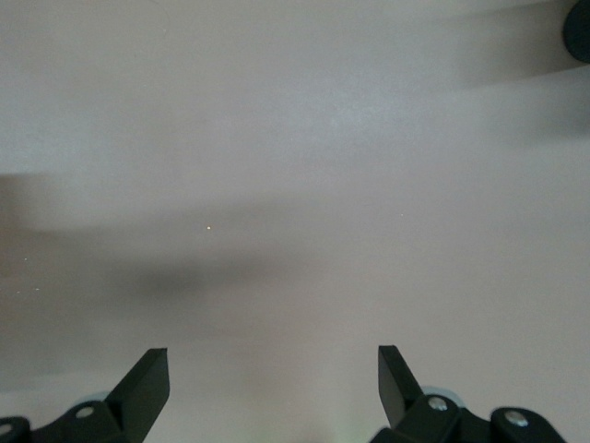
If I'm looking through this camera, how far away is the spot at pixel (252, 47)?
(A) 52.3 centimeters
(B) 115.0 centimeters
A
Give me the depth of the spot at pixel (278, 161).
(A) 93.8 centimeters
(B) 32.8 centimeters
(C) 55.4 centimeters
C
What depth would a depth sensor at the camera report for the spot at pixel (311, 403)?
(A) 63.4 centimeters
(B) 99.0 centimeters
A
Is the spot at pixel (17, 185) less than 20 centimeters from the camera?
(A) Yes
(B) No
B
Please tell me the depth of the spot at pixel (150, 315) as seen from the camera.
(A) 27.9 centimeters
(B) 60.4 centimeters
B
